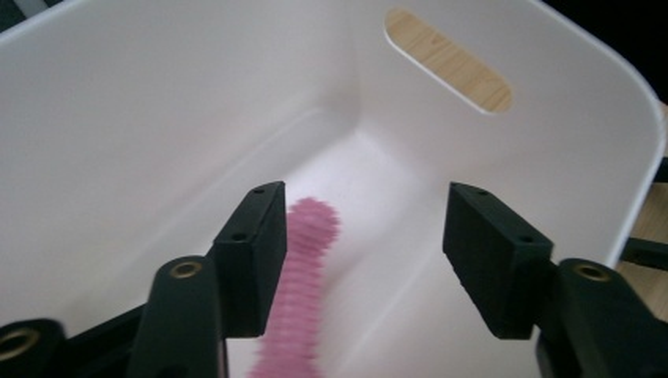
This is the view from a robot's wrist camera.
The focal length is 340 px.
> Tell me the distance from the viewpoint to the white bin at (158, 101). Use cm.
About 17.6cm.
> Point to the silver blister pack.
No silver blister pack visible.
